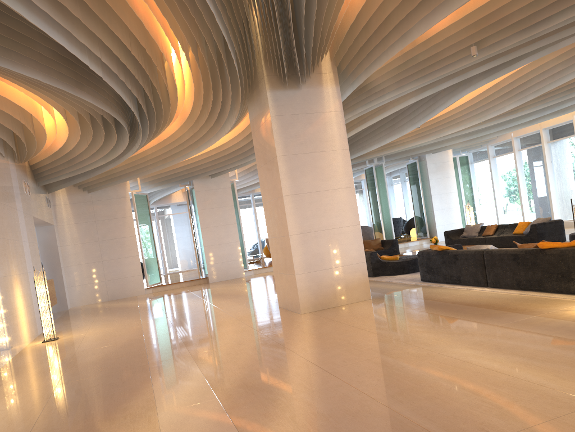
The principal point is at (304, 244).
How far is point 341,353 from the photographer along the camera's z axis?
509 cm

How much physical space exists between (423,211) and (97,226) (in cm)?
1221

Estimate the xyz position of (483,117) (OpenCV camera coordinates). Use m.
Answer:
(4.91, -3.50, 13.70)

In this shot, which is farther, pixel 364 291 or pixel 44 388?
pixel 364 291

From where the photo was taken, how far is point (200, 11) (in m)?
5.69

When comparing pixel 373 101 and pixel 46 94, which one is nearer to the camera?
pixel 46 94

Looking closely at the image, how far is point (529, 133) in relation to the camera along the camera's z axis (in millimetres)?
18049

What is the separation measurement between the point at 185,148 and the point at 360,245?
601 cm

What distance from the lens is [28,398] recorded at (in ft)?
17.2

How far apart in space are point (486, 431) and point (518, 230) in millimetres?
11426

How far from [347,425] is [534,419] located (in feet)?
3.72

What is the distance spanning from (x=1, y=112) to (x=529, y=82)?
1043 centimetres

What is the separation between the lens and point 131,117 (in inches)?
384

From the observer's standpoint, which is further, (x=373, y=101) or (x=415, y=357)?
(x=373, y=101)

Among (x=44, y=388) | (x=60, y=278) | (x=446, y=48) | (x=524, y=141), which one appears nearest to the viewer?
(x=44, y=388)

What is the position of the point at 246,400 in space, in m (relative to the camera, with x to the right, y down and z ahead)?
(-0.47, 1.27, 4.07)

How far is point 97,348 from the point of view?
7.60m

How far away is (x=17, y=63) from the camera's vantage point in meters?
5.50

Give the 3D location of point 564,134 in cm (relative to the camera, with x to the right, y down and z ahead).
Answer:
(873, -372, 1677)

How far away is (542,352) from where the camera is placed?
414 cm

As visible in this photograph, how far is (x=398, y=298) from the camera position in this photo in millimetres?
7862

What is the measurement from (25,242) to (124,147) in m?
2.91

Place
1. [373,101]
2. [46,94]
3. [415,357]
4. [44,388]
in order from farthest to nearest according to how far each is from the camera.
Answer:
[373,101], [46,94], [44,388], [415,357]
